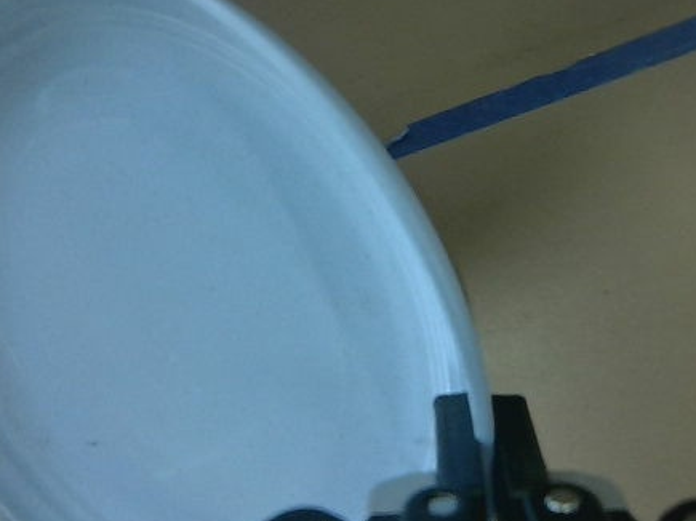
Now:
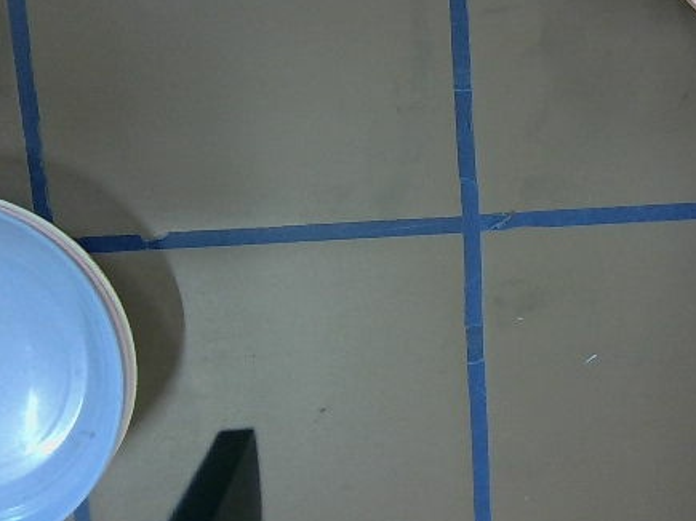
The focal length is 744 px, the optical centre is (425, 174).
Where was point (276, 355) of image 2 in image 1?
[646, 282]
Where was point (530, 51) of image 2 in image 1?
out of view
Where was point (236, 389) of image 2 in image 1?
[592, 352]
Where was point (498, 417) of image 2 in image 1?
out of view
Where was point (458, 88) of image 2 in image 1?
out of view
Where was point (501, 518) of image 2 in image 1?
out of view
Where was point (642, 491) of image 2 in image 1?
out of view
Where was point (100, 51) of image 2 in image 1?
out of view
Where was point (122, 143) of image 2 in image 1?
out of view
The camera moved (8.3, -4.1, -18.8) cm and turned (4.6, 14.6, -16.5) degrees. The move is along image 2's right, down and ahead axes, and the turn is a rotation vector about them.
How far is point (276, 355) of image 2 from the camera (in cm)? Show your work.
Match in image 1: (646, 282)
Lens distortion: small
Without the rotation = (646, 282) rotated by (-4.6, -14.6, 16.5) degrees = (408, 369)
Parallax in x = 408 - 276 = 132 px
Pixels from centre = 408 - 425 = -17 px
Depth = (focal length · move right - pixels from centre · move ahead) / parallax = (744 · 8.3 - (-17) · (-18.8)) / 132 = (6175.2 - 319.6) / 132 = 5855.6 / 132 = 44.4 cm
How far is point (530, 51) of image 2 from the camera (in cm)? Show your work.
Match in image 1: out of view, so can't triangulate
Depth by eye ≈ 41.7 cm
